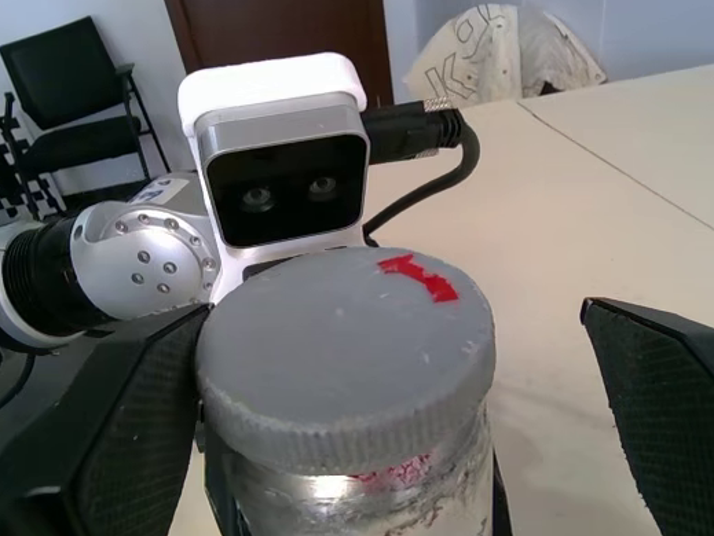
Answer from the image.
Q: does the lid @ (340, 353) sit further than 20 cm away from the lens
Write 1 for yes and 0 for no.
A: 0
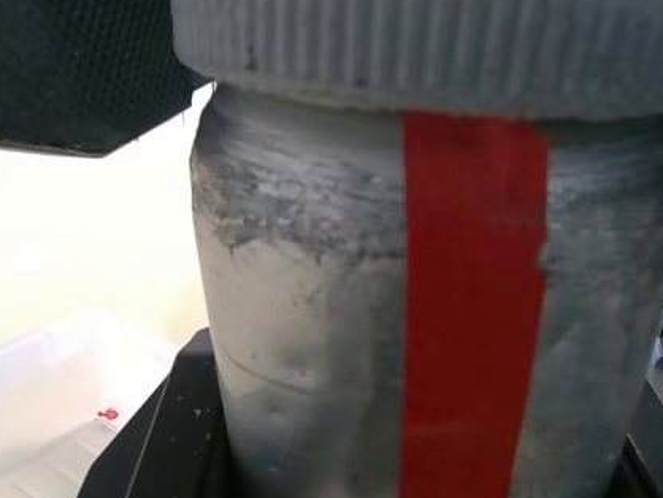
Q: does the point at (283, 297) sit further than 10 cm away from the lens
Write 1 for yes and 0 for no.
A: 0
